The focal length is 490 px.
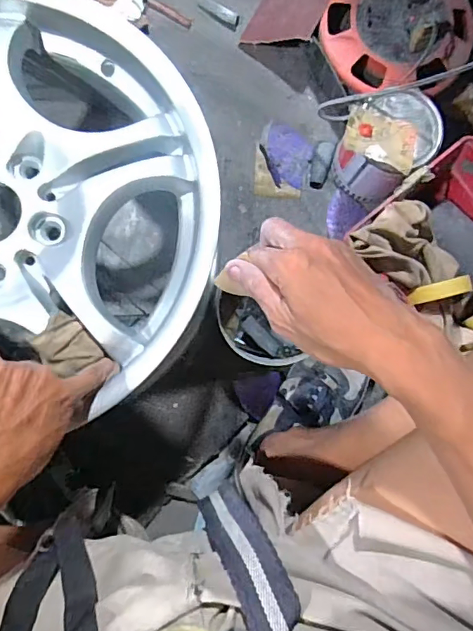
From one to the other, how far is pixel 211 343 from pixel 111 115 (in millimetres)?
362

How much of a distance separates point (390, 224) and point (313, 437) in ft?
0.811

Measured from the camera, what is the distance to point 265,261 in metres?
0.356

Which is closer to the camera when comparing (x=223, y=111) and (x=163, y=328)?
(x=163, y=328)

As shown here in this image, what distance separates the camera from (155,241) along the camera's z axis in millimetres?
688

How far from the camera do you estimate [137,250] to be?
0.687m

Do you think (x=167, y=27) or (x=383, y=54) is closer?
(x=383, y=54)

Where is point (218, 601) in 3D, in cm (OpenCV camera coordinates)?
(-1.2, 19.1, 33.0)

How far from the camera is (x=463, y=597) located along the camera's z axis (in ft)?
1.069

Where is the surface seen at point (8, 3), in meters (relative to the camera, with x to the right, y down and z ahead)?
(-0.240, -0.328, 0.511)

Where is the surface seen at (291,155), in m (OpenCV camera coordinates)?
(0.078, -0.228, 0.689)

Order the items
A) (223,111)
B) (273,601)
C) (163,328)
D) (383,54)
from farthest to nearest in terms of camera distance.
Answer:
(223,111) > (383,54) > (163,328) > (273,601)

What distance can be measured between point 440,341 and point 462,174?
1.201ft

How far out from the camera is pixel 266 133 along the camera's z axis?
0.687 metres

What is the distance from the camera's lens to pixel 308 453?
0.538 metres

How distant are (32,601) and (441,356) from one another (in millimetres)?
349

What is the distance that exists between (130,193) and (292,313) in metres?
0.249

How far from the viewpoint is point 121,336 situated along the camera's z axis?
49.1cm

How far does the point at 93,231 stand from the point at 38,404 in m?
0.183

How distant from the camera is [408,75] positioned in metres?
0.591

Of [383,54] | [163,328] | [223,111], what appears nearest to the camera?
[163,328]

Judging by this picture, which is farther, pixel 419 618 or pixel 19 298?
pixel 19 298

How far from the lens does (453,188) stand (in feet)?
1.992
